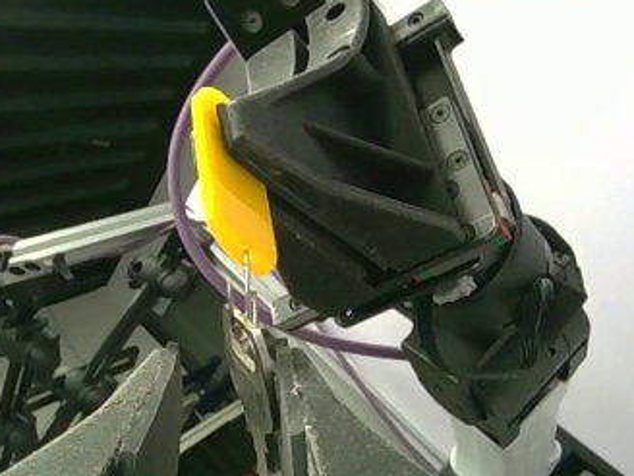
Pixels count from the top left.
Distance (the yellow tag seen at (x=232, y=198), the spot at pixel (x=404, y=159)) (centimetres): 7.5
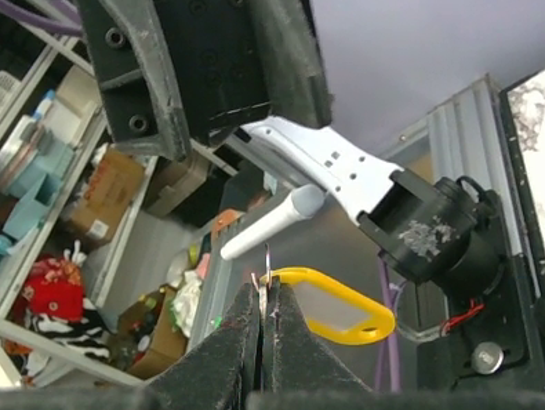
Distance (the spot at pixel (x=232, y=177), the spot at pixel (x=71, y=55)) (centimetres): 94.0
